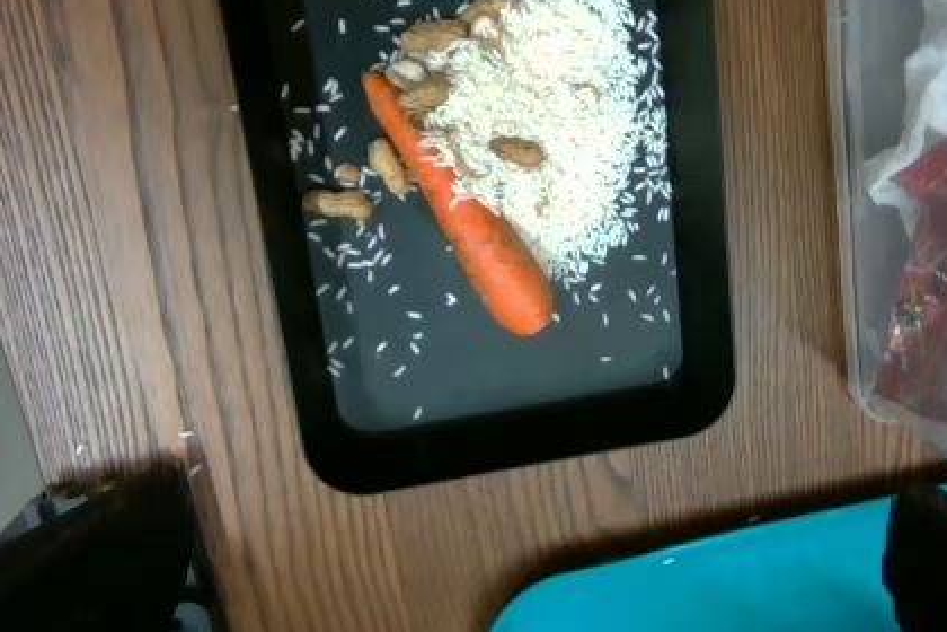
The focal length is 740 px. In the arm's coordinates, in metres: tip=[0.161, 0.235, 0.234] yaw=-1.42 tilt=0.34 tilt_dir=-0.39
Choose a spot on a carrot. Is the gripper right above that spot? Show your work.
Carrot: pixel (506, 276)
Spot straight below the gripper: (442, 242)
Gap right in the image ≈ 0.025 m
Gap up in the image ≈ -0.012 m
Image right, in the arm's axes = (cos(yaw), sin(yaw)) = (cos(-1.42), sin(-1.42)) = (0.150, -0.989)
Image up, in the arm's axes = (-sin(yaw), cos(yaw)) = (0.989, 0.150)
Move = gap right · image right + gap up · image up = 0.025 · (0.150, -0.989) + (-0.012) · (0.989, 0.150) = (-0.008, -0.027) m
New position = tip + move = (0.161, 0.235) + (-0.008, -0.027) = (0.153, 0.208) m
Distance to move = √((-0.008)² + (-0.027)²) = 0.028 m
Lined up (within 0.02 m)? 0.028 ≥ 0.02, so no
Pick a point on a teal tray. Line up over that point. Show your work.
Teal tray: pixel (772, 587)
Spot straight below the gripper: (442, 242)
Gap right in the image ≈ 0.173 m
Gap up in the image ≈ -0.191 m
Image right, in the arm's axes = (cos(yaw), sin(yaw)) = (cos(-1.42), sin(-1.42)) = (0.150, -0.989)
Image up, in the arm's axes = (-sin(yaw), cos(yaw)) = (0.989, 0.150)
Move = gap right · image right + gap up · image up = 0.173 · (0.150, -0.989) + (-0.191) · (0.989, 0.150) = (-0.163, -0.200) m
New position = tip + move = (0.161, 0.235) + (-0.163, -0.200) = (-0.002, 0.035) m
Distance to move = √((-0.163)² + (-0.200)²) = 0.258 m
Lined up before moving (within 0.02 m)? 0.258 ≥ 0.02, so no
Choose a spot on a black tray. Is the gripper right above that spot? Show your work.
Black tray: pixel (501, 400)
Spot straight below the gripper: (442, 242)
Gap right in the image ≈ 0.027 m
Gap up in the image ≈ -0.076 m
Image right, in the arm's axes = (cos(yaw), sin(yaw)) = (cos(-1.42), sin(-1.42)) = (0.150, -0.989)
Image up, in the arm's axes = (-sin(yaw), cos(yaw)) = (0.989, 0.150)
Move = gap right · image right + gap up · image up = 0.027 · (0.150, -0.989) + (-0.076) · (0.989, 0.150) = (-0.071, -0.038) m
New position = tip + move = (0.161, 0.235) + (-0.071, -0.038) = (0.090, 0.197) m
Distance to move = √((-0.071)² + (-0.038)²) = 0.081 m
Lined up (within 0.02 m)? 0.081 ≥ 0.02, so no
